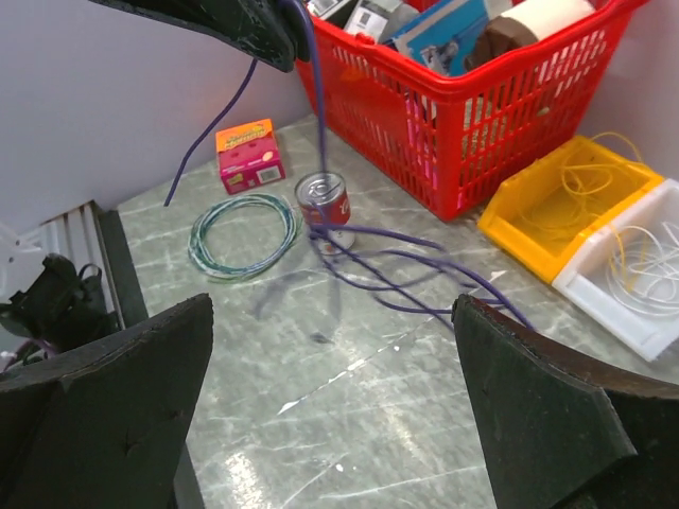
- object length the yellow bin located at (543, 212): 19 centimetres.
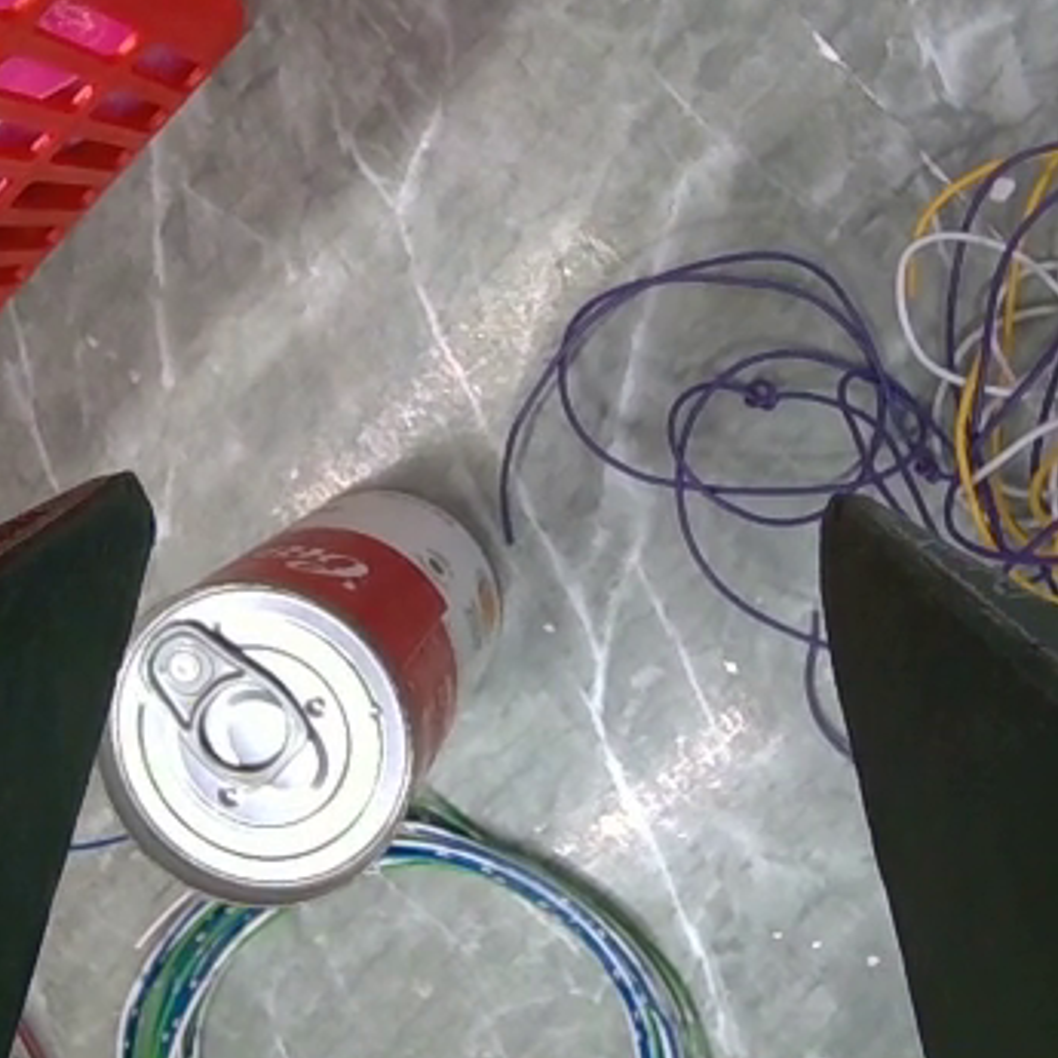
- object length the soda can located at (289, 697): 11 centimetres.
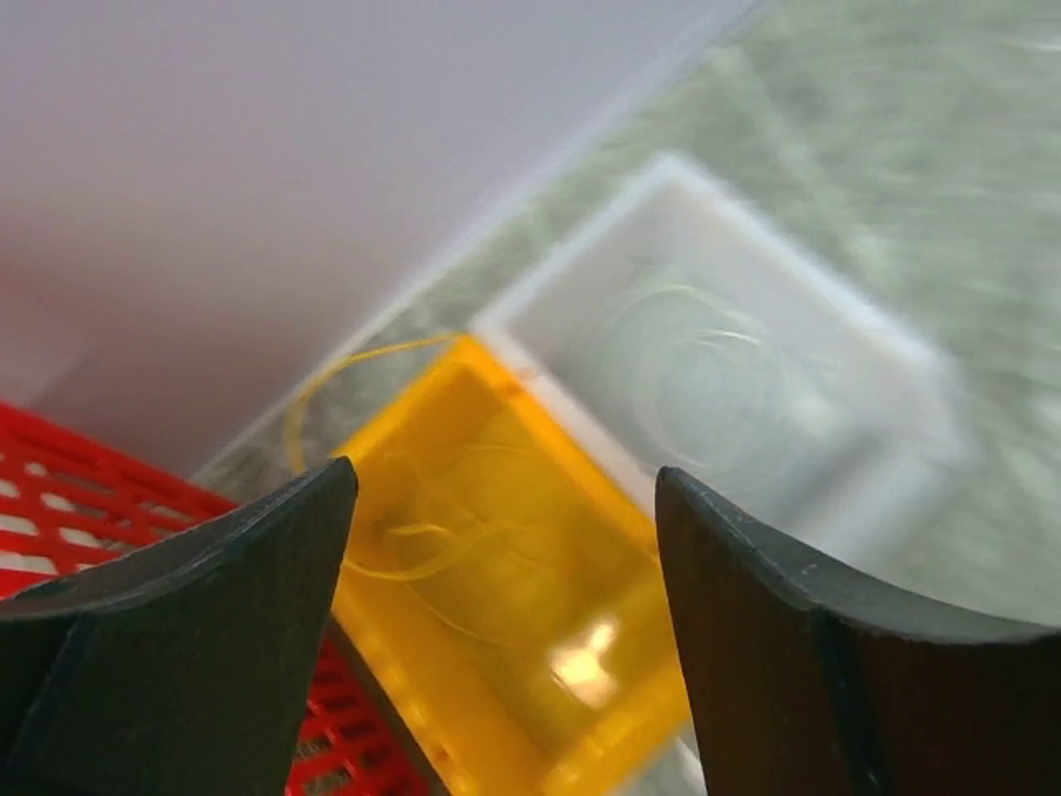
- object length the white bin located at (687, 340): 20 centimetres.
